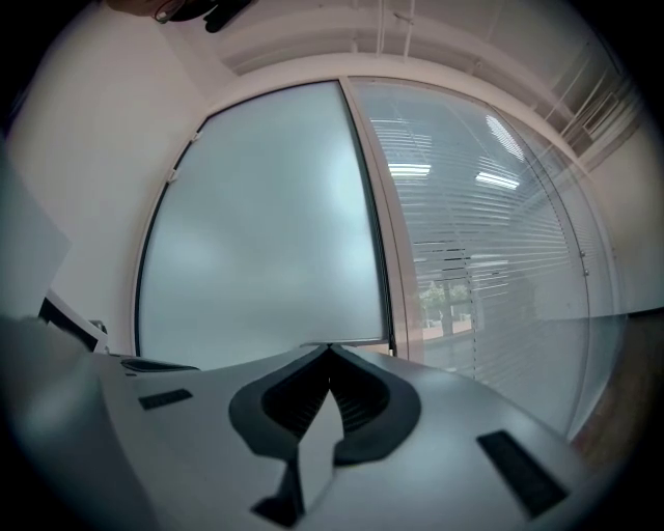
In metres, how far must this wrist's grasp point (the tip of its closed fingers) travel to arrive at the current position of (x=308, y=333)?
0.221

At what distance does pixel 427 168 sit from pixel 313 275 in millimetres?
451

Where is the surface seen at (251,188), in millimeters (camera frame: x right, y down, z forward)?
(-235, -235, 404)

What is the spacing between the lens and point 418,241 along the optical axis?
32.8 centimetres

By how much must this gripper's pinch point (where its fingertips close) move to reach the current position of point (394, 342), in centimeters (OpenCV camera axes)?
(12.8, 9.1, 16.8)

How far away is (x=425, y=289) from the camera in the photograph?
30.4 centimetres

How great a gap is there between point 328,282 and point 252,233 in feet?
0.753

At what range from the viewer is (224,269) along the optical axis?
355mm

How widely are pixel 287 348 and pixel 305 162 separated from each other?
494mm

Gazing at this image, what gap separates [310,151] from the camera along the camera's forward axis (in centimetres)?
41.8

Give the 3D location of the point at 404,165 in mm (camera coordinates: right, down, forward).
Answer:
(208, -296, 382)

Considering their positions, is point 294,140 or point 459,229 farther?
point 294,140

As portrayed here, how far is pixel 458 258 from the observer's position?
31.4cm

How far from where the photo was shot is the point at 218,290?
0.343m

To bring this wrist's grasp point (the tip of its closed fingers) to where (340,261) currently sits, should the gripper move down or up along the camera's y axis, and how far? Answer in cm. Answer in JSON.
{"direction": "up", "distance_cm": 6.7}

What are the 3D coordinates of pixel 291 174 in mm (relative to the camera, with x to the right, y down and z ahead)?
(-116, -266, 402)

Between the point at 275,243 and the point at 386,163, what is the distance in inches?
14.39

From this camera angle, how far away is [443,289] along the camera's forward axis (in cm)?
30.2

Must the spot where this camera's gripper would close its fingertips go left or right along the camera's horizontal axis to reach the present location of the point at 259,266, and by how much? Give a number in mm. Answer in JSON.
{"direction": "left", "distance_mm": 161}

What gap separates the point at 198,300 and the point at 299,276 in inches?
11.51

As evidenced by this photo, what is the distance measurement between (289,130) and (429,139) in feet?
1.642

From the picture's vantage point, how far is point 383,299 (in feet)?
1.021

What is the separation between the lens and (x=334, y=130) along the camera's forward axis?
43.9 cm

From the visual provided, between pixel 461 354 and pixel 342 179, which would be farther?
pixel 342 179
